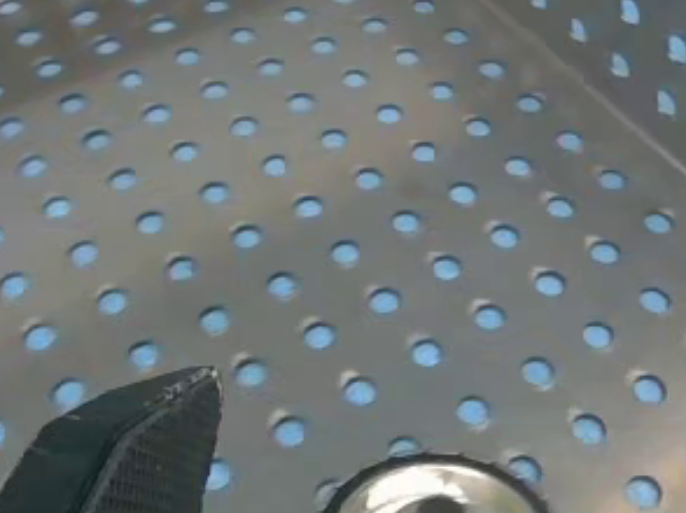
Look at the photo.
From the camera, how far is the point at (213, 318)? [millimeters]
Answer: 205 mm.
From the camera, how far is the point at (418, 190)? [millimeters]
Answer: 226 mm.
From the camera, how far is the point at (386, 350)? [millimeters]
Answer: 199 mm.
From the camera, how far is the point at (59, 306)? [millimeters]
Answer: 208 mm.
